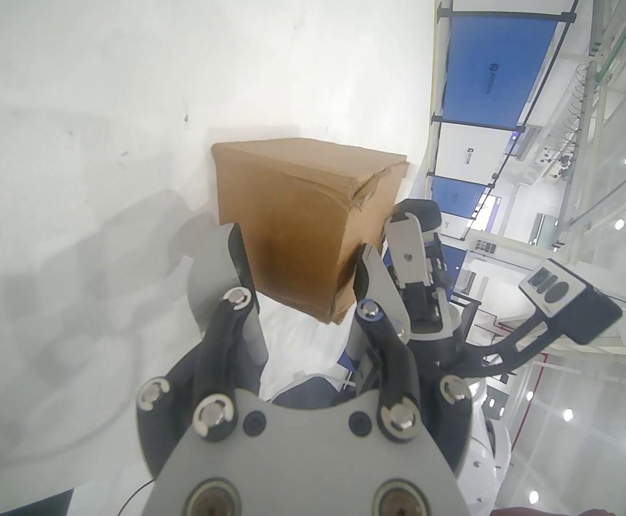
<question>Tell me the distance from the viewpoint to the white table seen at column 90, row 79.</question>
<answer>76 mm</answer>
<question>Tell me the distance from the viewpoint to the surface at column 143, row 20.</question>
<answer>81 mm</answer>
<question>Tell me the distance from the viewpoint to the surface at column 480, row 11.</question>
<answer>2098 mm</answer>
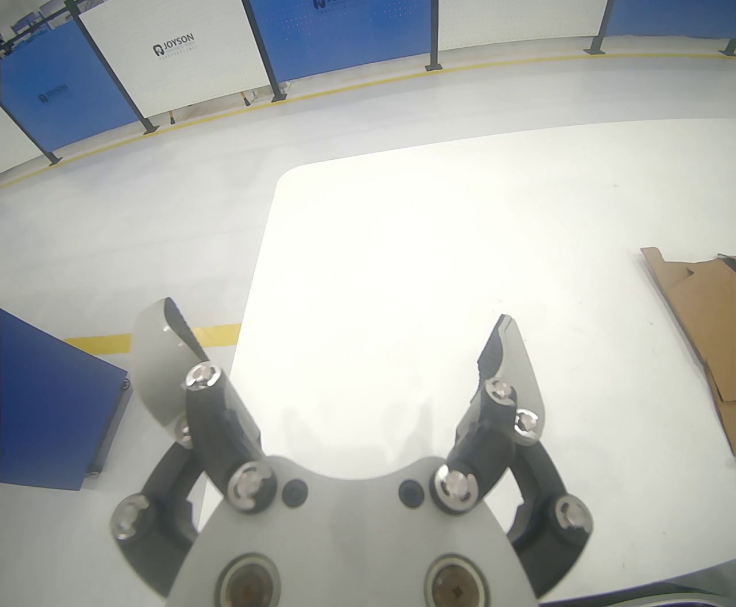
<question>Tell me the distance from the viewpoint to the surface at column 336, row 437.</question>
<answer>251 mm</answer>
<question>Tell me the distance from the viewpoint to the surface at column 60, row 335.</question>
<answer>1362 mm</answer>
<question>Tell me the distance from the viewpoint to the surface at column 183, row 179.</question>
<answer>2101 mm</answer>
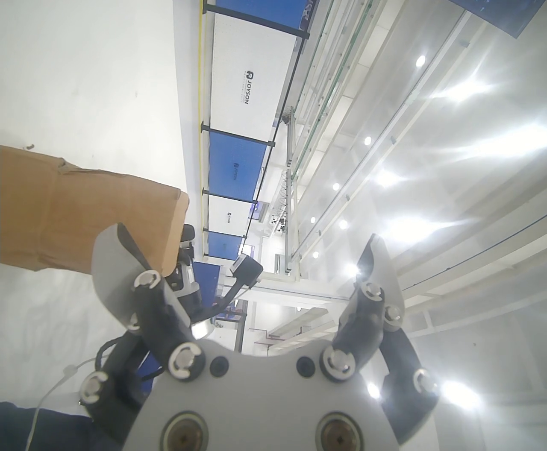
<question>Tell me the distance from the viewpoint to the surface at column 185, row 16.</question>
<answer>1735 mm</answer>
<question>Tell me the distance from the viewpoint to the surface at column 345, row 370.</question>
<answer>57 mm</answer>
<question>Tell me the distance from the viewpoint to the surface at column 398, row 364.</question>
<answer>70 mm</answer>
